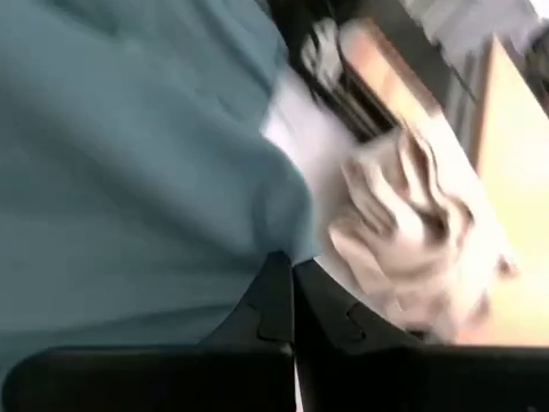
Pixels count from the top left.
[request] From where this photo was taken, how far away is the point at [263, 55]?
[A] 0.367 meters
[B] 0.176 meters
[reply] A
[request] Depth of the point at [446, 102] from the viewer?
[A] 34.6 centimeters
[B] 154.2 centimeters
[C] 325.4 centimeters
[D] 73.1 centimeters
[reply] D
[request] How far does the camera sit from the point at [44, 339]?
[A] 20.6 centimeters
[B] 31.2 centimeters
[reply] A
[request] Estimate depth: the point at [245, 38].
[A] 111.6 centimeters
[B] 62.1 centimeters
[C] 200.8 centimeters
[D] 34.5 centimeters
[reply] D
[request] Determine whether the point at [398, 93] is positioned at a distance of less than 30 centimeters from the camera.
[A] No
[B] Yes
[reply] A
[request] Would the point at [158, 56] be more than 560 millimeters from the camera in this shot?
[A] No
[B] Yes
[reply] A
